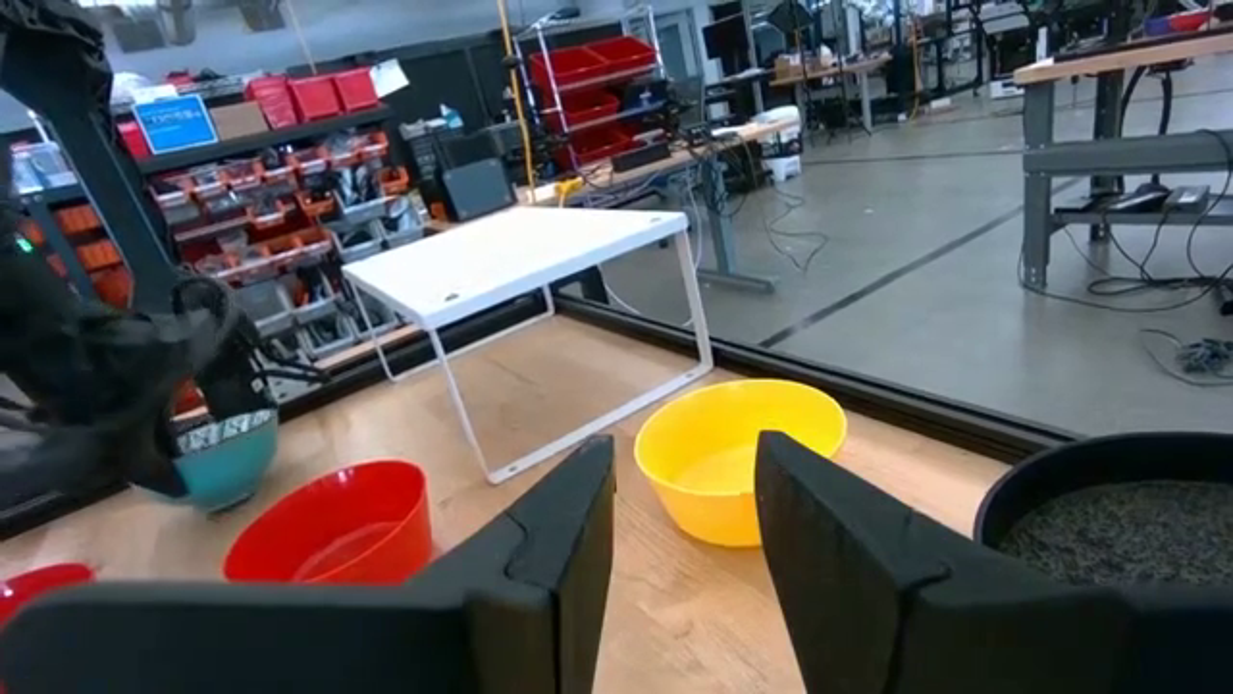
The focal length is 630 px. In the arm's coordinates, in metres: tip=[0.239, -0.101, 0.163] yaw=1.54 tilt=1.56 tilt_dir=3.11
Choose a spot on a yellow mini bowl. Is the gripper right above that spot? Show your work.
Yellow mini bowl: pixel (696, 450)
Going straight down, the gripper lands: below the image
Gap right in the image ≈ 0.001 m
Gap up in the image ≈ 0.259 m
Image right, in the arm's axes = (cos(yaw), sin(yaw)) = (cos(1.54), sin(1.54)) = (0.031, 1.000)
Image up, in the arm's axes = (-sin(yaw), cos(yaw)) = (-1.000, 0.031)
Move = gap right × image right + gap up × image up = 0.001 × (0.031, 1.000) + 0.259 × (-1.000, 0.031) = (-0.259, 0.009) m
Target = tip + move = (0.239, -0.101) + (-0.259, 0.009) = (-0.020, -0.092) m
Distance to move = √((-0.259)² + 0.009²) = 0.259 m
Lined up (within 0.02 m)? 0.259 ≥ 0.02, so no
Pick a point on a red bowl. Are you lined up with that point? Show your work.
Red bowl: pixel (343, 531)
Going straight down, the gripper lands: below the image
Gap right in the image ≈ -0.245 m
Gap up in the image ≈ 0.260 m
Image right, in the arm's axes = (cos(yaw), sin(yaw)) = (cos(1.54), sin(1.54)) = (0.031, 1.000)
Image up, in the arm's axes = (-sin(yaw), cos(yaw)) = (-1.000, 0.031)
Move = gap right × image right + gap up × image up = -0.245 × (0.031, 1.000) + 0.260 × (-1.000, 0.031) = (-0.268, -0.237) m
Target = tip + move = (0.239, -0.101) + (-0.268, -0.237) = (-0.029, -0.338) m
Distance to move = √((-0.268)² + (-0.237)²) = 0.358 m
Lined up (within 0.02 m)? 0.358 ≥ 0.02, so no
